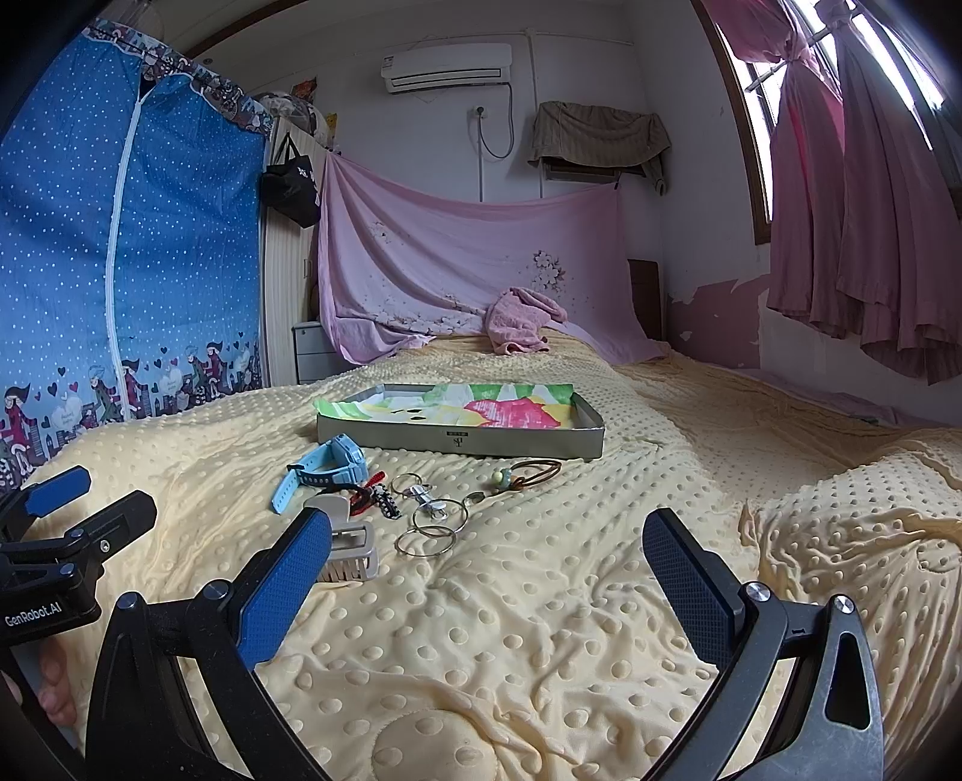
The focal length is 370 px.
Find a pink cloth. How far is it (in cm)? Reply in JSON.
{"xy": [412, 267], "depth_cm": 176.9}
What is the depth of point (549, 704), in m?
0.123
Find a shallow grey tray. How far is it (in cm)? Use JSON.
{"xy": [582, 440], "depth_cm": 39.5}
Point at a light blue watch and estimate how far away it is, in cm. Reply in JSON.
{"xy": [338, 462], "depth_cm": 35.8}
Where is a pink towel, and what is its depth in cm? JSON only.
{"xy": [512, 321], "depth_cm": 148.9}
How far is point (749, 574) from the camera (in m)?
0.210
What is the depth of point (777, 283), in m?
0.834
